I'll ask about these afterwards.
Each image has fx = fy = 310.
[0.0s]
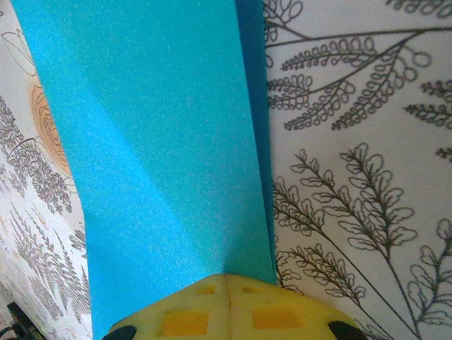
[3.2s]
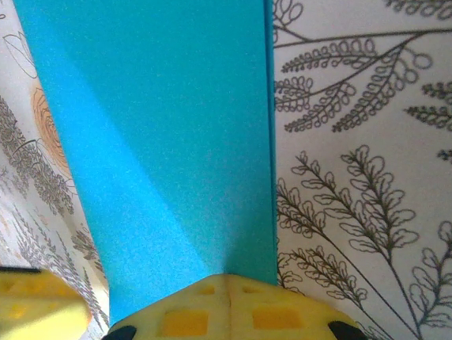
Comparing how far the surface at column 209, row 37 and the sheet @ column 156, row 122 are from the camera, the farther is the sheet @ column 156, row 122.
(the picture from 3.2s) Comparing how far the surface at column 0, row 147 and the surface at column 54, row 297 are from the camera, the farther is the surface at column 0, row 147.
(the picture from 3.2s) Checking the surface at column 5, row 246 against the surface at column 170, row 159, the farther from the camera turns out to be the surface at column 5, row 246.
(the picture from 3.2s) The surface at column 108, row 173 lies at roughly 11.1 cm from the camera.
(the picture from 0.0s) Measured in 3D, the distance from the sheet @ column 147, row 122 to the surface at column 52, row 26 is 4.6 cm.
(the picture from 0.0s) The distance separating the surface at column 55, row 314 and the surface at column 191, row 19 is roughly 33.1 cm.
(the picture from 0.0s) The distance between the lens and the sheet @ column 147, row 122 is 8.4 cm.
